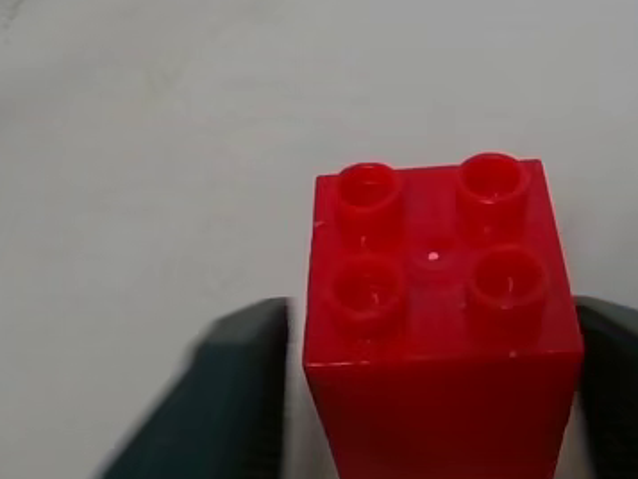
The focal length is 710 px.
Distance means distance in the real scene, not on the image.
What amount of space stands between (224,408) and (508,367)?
0.102ft

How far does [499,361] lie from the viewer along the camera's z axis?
0.253 feet

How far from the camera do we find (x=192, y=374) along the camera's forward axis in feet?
0.255

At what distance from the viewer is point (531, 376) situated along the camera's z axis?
7.9 centimetres

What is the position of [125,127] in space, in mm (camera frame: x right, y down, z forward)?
(-44, -26, 166)

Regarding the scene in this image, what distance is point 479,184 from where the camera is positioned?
0.091m

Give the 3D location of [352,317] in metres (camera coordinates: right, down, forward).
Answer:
(0.004, 0.009, 0.079)

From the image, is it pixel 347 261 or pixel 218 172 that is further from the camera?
pixel 218 172

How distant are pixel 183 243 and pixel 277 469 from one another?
0.197 ft

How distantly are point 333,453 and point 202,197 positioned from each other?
0.069 metres

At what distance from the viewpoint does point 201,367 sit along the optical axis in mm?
79

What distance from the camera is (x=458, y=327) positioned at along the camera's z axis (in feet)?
0.261

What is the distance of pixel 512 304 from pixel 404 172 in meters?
0.027

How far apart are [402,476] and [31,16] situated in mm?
174

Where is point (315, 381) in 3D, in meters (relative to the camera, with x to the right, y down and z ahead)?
(0.000, 0.016, 0.082)

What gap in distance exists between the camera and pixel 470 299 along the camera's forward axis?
0.257ft

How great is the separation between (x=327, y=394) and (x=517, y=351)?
0.074 ft

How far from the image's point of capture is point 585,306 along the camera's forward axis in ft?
0.299

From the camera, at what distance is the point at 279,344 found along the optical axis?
92mm

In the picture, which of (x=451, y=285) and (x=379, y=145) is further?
(x=379, y=145)
